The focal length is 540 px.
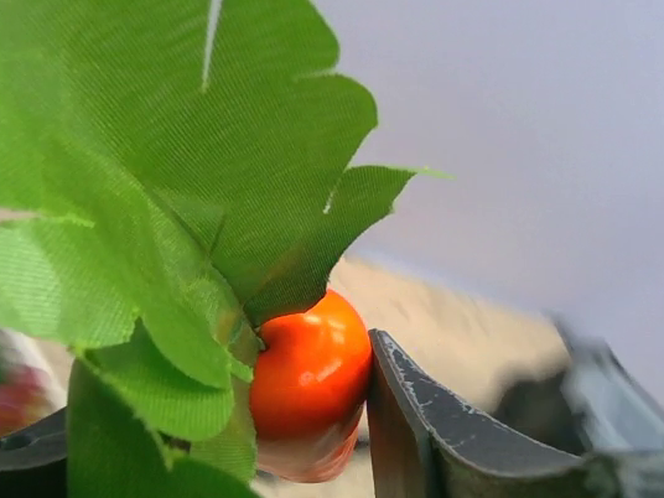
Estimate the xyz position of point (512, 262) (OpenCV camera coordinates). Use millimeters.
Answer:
(294, 21, 883)

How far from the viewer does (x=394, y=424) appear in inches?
3.62

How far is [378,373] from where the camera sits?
0.111 metres

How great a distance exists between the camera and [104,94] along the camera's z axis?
0.207ft

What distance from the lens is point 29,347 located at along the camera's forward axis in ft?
1.185

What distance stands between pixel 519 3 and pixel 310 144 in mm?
560

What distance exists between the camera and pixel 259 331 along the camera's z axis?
11.2 centimetres

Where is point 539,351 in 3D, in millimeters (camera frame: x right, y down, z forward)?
(358, 177, 933)

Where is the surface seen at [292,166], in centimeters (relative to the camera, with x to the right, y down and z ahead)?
(-0.6, -1.3, 8.2)

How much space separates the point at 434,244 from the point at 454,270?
0.081 meters

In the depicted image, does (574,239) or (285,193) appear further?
(574,239)

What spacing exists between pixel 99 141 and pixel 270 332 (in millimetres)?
58

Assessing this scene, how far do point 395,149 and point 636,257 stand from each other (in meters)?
0.519

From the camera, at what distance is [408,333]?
75.1 cm

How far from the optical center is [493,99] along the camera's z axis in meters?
0.636

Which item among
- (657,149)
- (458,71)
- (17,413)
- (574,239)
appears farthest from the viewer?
(574,239)

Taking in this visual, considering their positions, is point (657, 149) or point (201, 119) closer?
point (201, 119)

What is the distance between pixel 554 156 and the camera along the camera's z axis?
719 millimetres

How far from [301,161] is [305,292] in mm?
31

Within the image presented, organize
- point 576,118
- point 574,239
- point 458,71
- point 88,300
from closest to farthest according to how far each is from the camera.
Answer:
1. point 88,300
2. point 458,71
3. point 576,118
4. point 574,239

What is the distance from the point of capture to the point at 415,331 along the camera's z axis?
763 mm
